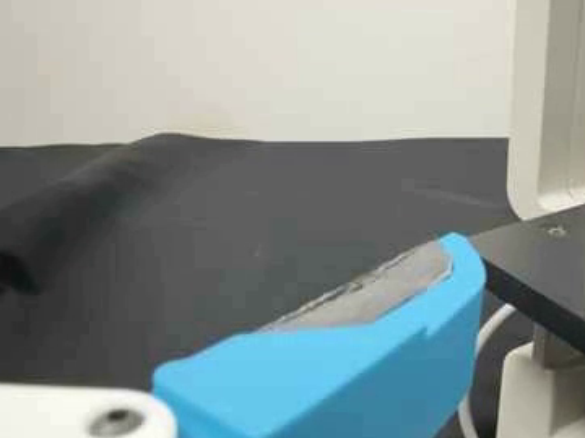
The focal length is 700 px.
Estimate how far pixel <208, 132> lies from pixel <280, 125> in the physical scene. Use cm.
11.3
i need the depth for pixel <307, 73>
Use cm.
104.8
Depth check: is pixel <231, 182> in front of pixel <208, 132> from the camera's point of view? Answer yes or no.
yes
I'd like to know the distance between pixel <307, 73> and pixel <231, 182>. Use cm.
21.7
